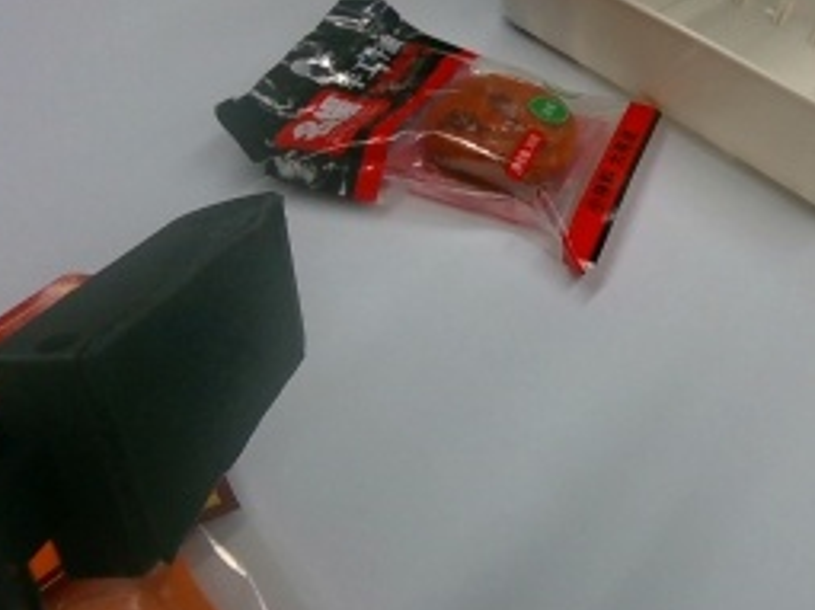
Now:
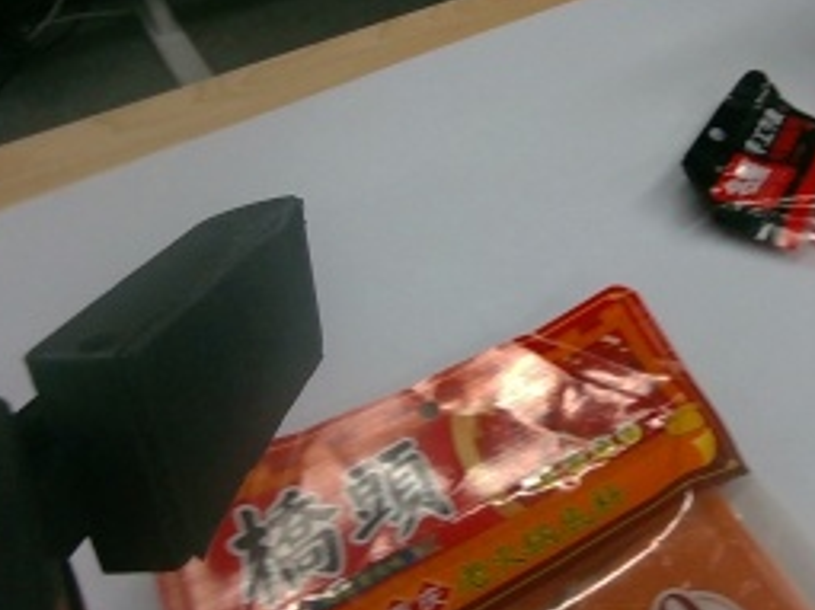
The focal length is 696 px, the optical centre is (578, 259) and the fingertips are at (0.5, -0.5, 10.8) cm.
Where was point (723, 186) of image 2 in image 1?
[291, 131]
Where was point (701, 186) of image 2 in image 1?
[249, 135]
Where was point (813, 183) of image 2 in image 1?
[400, 118]
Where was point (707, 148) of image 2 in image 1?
[272, 86]
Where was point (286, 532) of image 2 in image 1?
out of view
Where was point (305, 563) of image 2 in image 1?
out of view
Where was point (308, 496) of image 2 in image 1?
out of view
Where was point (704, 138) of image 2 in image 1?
[277, 74]
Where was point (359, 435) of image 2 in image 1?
out of view
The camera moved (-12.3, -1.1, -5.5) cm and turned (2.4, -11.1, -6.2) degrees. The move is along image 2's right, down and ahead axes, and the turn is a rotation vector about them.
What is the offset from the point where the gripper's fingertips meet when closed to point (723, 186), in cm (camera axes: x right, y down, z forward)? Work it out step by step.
Same point in image 1: (291, 131)
Lens distortion: small
Corrected for the turn = (291, 131) rotated by (-2.4, 11.1, 6.2) degrees = (453, 146)
Shift in x = 453 − 723 = -270 px
Pixels from centre = 453 − 578 = -125 px
Depth = (focal length × move right − pixels from centre × move ahead) ÷ shift = (696 × (-12.3) − (-125) × (-5.5)) ÷ (-270) = (-8560.8 − 687.5) ÷ (-270) = -9248.3 ÷ (-270) = 34.3 cm
Right of the camera = (x − centre x) × depth ÷ focal length = (723 − 578) × 34.3 ÷ 696 = 7.1 cm
Down from the camera = (y − centre y) × depth ÷ focal length = (186 − 259) × 34.3 ÷ 696 = -3.6 cm
Offset = (right, down, depth) − fingertips = (7.1, -3.6, 34.3) − (0.5, -0.5, 10.8) = (6.6, -3.1, 23.5) cm
Between the fingers? no
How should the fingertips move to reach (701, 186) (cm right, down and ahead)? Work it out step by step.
Same point in image 1: (249, 135)
Lens distortion: small
Corrected for the turn = (249, 135) rotated by (-2.4, 11.1, 6.2) degrees = (416, 147)
Shift in x = 416 − 701 = -285 px
Pixels from centre = 416 − 578 = -162 px
Depth = (focal length × move right − pixels from centre × move ahead) ÷ shift = (696 × (-12.3) − (-162) × (-5.5)) ÷ (-285) = (-8560.8 − 891) ÷ (-285) = -9451.8 ÷ (-285) = 33.2 cm
Right of the camera = (x − centre x) × depth ÷ focal length = (701 − 578) × 33.2 ÷ 696 = 5.9 cm
Down from the camera = (y − centre y) × depth ÷ focal length = (186 − 259) × 33.2 ÷ 696 = -3.5 cm
Offset = (right, down, depth) − fingertips = (5.9, -3.5, 33.2) − (0.5, -0.5, 10.8) = (5.4, -3.0, 22.4) cm
Between the fingers? no
